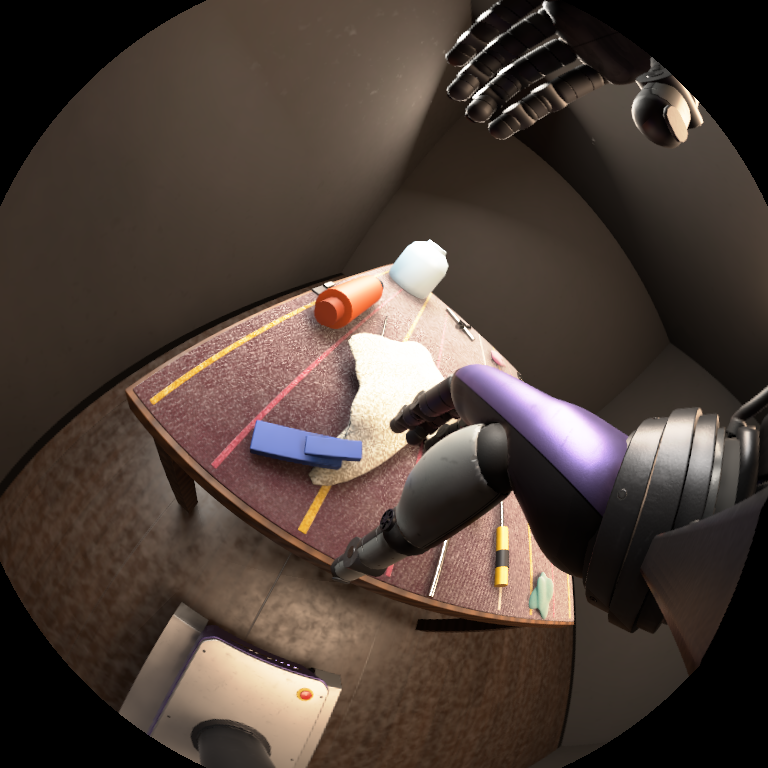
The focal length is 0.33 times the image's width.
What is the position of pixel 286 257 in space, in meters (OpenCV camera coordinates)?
(-0.690, -0.895, 1.562)

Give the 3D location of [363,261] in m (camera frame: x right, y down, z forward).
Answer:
(-0.241, -1.442, 2.762)

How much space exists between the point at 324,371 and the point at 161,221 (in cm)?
86.3

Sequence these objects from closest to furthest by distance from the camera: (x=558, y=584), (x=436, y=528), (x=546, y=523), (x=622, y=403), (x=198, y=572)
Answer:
(x=546, y=523)
(x=436, y=528)
(x=558, y=584)
(x=198, y=572)
(x=622, y=403)

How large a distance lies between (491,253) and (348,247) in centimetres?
154.5

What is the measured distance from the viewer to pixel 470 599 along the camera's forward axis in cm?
32.0

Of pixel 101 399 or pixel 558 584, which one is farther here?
pixel 101 399

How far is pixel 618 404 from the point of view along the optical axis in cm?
249.4

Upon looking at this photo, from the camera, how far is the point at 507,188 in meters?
1.900

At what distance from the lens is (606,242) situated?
1.778 meters

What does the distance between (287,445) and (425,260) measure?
1.071 m

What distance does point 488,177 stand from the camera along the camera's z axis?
1896 mm

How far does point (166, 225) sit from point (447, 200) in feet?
8.437

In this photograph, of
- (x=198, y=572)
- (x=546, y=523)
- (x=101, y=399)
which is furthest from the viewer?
(x=101, y=399)

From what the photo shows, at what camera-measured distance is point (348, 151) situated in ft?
3.571

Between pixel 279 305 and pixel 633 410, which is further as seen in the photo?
pixel 633 410

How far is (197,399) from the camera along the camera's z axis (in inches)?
11.74

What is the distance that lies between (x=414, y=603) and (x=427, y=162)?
10.568ft

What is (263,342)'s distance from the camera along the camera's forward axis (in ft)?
1.473

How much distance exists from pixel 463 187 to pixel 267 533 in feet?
9.967

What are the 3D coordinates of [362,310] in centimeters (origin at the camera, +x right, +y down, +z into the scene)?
(-5.7, -19.4, 65.1)

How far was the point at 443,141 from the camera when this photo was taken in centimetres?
178.9

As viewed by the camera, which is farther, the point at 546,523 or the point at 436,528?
the point at 436,528
